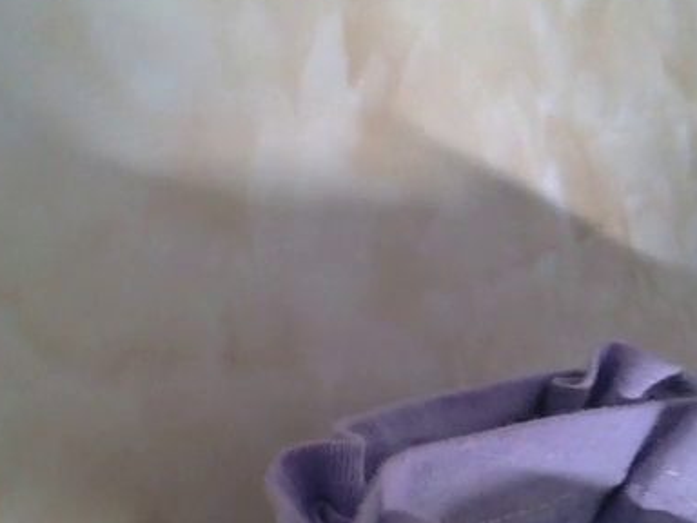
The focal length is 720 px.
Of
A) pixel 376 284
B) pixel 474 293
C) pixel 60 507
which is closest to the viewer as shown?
pixel 60 507

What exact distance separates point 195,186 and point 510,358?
102mm

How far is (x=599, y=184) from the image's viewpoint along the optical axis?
8.70 inches

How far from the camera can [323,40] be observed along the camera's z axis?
149 millimetres

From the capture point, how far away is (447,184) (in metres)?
0.17

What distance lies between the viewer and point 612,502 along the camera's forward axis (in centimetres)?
12.4

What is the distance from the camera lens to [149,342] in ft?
0.40

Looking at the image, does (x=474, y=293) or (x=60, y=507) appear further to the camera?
(x=474, y=293)

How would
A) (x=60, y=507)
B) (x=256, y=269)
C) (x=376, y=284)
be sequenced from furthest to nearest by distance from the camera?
1. (x=376, y=284)
2. (x=256, y=269)
3. (x=60, y=507)

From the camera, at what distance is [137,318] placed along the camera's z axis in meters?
0.12

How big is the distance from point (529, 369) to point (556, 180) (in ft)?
0.18

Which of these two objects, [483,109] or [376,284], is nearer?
[376,284]

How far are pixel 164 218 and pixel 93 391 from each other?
32mm

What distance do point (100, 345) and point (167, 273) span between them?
0.056 feet

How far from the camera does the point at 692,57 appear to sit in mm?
264

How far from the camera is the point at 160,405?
123mm

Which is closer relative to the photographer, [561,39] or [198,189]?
[198,189]

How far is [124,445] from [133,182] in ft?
0.15

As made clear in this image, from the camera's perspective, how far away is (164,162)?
0.408ft

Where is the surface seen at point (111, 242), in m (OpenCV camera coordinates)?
(-0.039, -0.003, 0.118)

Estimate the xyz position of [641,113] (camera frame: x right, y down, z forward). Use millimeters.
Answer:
(96, -48, 238)

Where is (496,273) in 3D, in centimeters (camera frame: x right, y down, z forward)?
(3.8, 0.3, 18.6)

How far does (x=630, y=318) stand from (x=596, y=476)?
0.418 ft
